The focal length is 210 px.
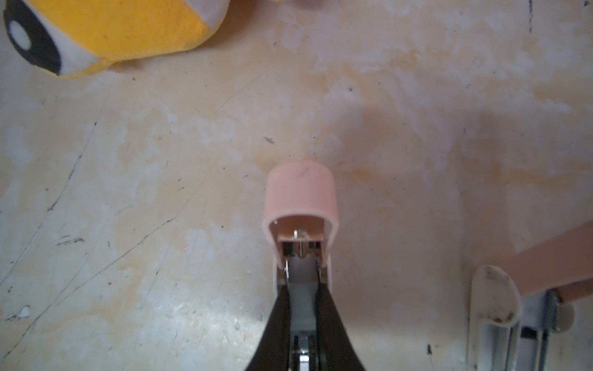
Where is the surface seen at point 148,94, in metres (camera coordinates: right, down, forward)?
(-0.095, -0.051, 0.129)

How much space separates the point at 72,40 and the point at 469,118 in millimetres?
206

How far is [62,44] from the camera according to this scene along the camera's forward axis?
0.297 feet

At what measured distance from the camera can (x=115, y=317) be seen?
120 millimetres

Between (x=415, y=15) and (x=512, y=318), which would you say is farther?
(x=415, y=15)

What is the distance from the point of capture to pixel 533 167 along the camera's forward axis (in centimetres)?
12.3

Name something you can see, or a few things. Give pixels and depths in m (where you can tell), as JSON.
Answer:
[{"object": "staples", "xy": [303, 274]}, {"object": "stapler", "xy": [494, 298], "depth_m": 0.104}]

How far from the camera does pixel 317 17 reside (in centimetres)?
13.2

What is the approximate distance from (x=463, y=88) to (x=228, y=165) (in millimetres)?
150

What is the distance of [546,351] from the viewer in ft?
0.33

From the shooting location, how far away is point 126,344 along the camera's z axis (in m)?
0.12

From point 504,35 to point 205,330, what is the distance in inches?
9.69

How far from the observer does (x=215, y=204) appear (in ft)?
0.41

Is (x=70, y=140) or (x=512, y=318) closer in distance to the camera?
(x=512, y=318)

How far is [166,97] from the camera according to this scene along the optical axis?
12.9 cm

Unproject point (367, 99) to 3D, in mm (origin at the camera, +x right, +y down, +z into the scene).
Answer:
(41, -47, 128)
